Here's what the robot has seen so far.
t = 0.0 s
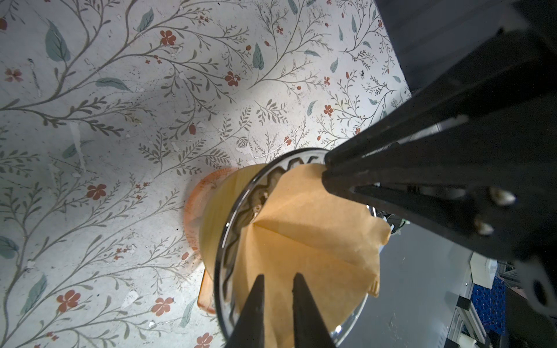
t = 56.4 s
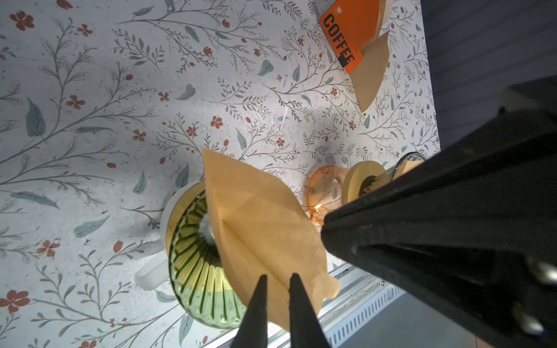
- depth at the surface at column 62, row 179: 19.9 centimeters
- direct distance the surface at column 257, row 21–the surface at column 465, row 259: 37.0 centimeters
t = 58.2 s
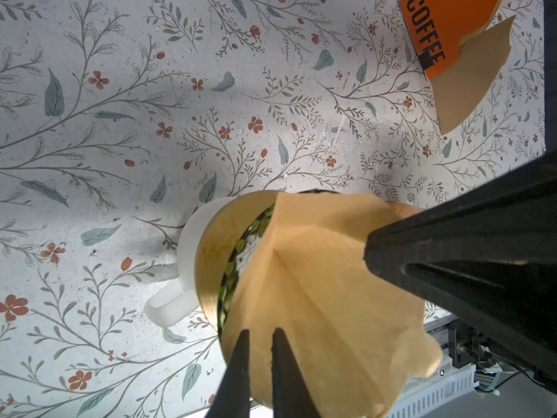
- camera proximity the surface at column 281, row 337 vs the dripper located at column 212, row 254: the surface at column 281, row 337
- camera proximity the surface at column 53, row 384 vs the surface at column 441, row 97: the surface at column 53, row 384
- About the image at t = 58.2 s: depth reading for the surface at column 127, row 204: 20.1 centimeters
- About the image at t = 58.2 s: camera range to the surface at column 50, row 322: 17.8 centimeters
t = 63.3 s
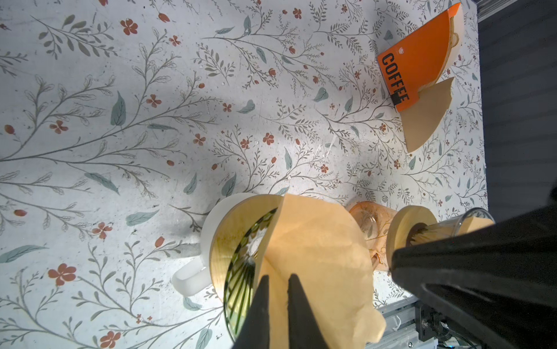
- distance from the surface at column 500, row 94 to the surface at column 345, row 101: 59.6 centimeters
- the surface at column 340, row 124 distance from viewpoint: 34.1 centimeters
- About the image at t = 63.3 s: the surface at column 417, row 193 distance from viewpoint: 41.9 centimeters
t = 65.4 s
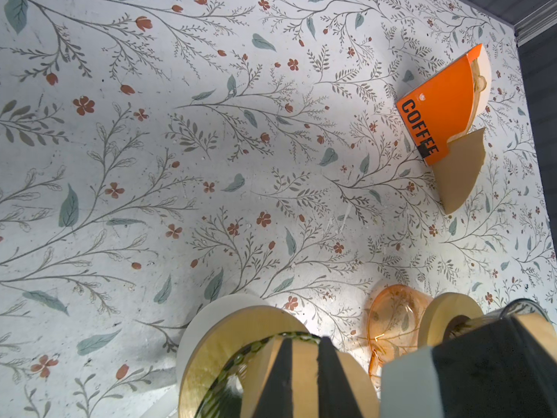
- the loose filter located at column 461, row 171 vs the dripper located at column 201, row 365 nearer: the dripper
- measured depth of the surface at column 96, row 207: 25.2 centimeters
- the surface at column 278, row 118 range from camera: 32.5 centimeters
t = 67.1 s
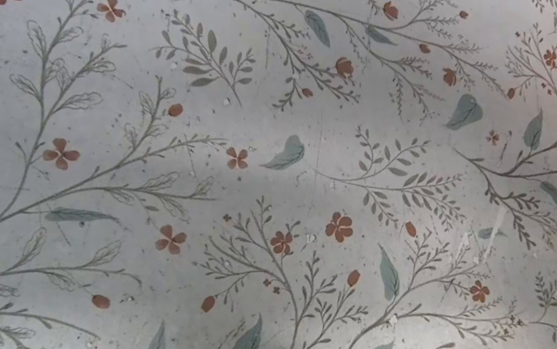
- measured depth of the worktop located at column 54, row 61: 25.1 centimeters
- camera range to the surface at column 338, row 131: 27.8 centimeters
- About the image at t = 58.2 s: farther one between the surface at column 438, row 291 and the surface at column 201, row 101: the surface at column 201, row 101
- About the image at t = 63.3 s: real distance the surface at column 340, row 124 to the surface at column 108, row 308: 38.0 centimeters
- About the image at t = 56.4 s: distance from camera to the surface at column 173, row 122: 25.0 centimeters
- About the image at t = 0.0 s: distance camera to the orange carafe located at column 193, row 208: 21.5 centimeters
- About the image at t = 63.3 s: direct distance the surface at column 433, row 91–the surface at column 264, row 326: 42.4 centimeters
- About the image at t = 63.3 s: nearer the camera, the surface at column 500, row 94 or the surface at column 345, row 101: the surface at column 345, row 101
